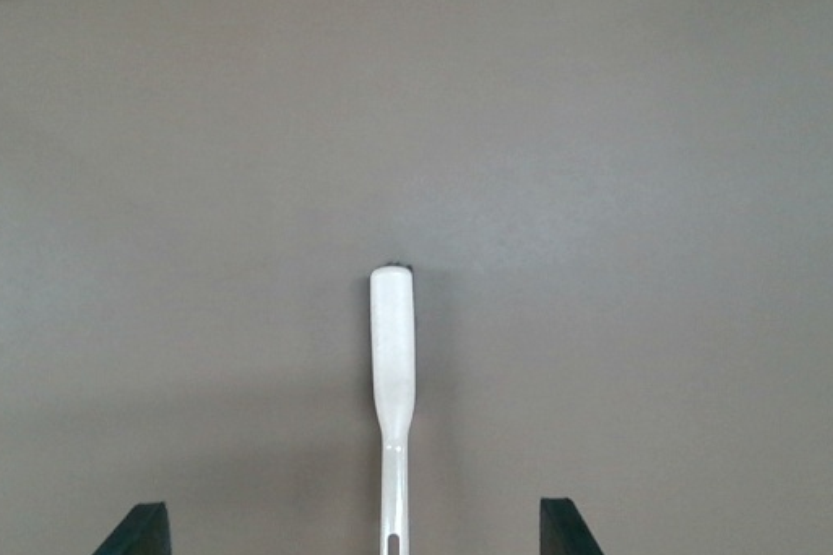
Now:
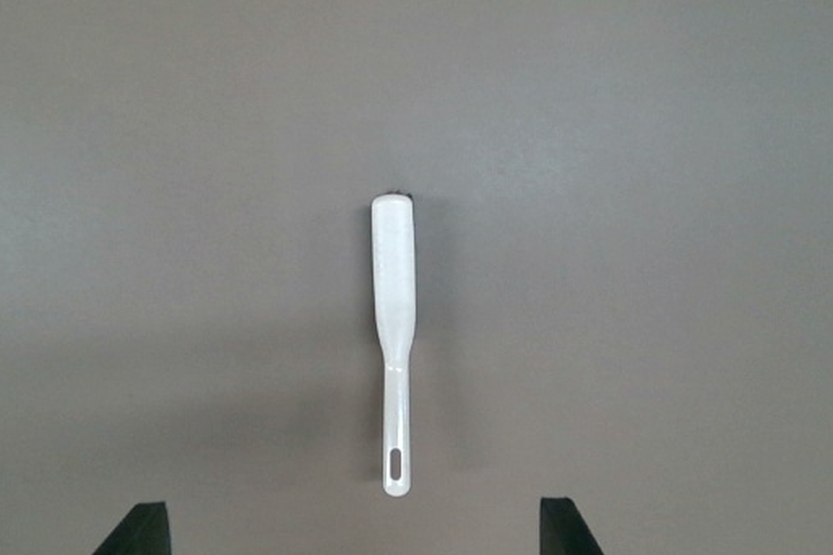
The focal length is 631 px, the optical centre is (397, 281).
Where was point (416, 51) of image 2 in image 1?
[416, 124]
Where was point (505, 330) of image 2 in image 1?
[509, 406]
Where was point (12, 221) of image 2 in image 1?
[6, 290]
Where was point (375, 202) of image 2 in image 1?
[375, 273]
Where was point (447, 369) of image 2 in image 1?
[448, 446]
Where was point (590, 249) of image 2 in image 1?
[594, 322]
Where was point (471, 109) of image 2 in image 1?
[472, 181]
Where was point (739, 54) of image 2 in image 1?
[739, 127]
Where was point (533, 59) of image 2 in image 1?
[533, 132]
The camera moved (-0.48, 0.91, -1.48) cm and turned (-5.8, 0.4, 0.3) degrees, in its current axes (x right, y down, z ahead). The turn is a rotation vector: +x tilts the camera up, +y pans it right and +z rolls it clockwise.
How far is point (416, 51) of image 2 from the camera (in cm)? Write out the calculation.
Same point in image 1: (416, 124)
Lens distortion: small
With the camera's turn undone = (416, 124) rotated by (5.8, -0.4, -0.3) degrees = (411, 54)
Parallax in x = 411 - 416 = -5 px, too small to triangulate
Depth ≈ 61.2 cm
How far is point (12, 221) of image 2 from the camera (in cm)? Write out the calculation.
Same point in image 1: (6, 290)
Lens distortion: small
With the camera's turn undone = (6, 290) rotated by (5.8, -0.4, -0.3) degrees = (-2, 228)
Parallax in x = -2 - 12 = -14 px
Pixels from centre = -2 - 397 = -399 px
Depth = (focal length · move right - pixels from centre · move ahead) / parallax = (631 · (-0.48) - (-399) · (-1.48)) / (-14) = (-302.88 - 590.52) / (-14) = -893.4 / (-14) = 63.8 cm
